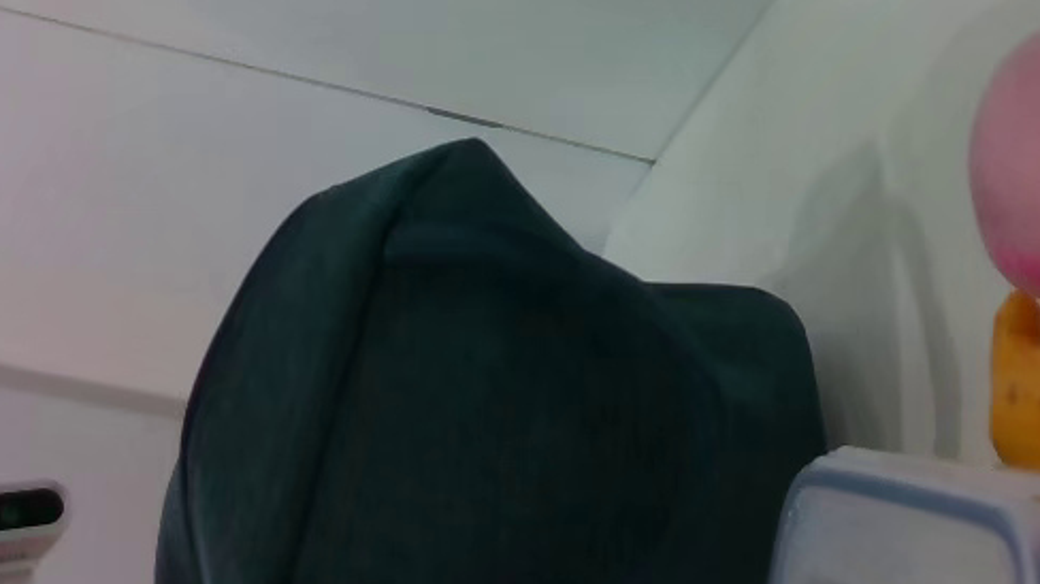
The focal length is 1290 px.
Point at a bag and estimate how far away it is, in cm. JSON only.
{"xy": [482, 397], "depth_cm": 34.6}
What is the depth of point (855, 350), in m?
0.450
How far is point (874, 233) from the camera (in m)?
0.461
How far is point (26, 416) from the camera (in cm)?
125.5
